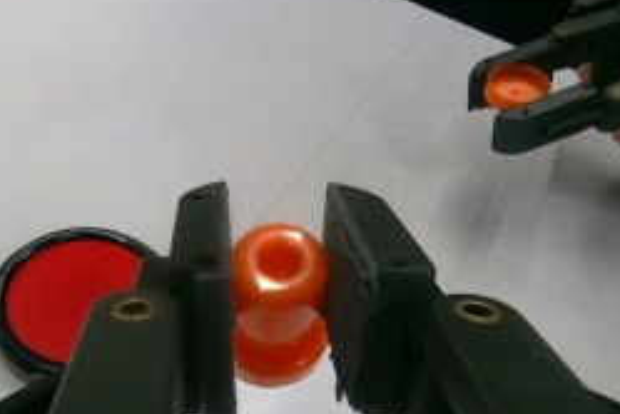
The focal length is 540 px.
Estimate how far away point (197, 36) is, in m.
0.34
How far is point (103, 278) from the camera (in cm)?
20.2
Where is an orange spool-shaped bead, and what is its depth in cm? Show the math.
Pixel: (277, 255)
Edges: (281, 225), (281, 385)
Span in the image = 385 - 225 = 160 px
Actual span: about 3.2 cm
Depth = focal length * actual span / span in the image = 540 * 3.2 / 160 = 10.8 cm
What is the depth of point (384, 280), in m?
0.08
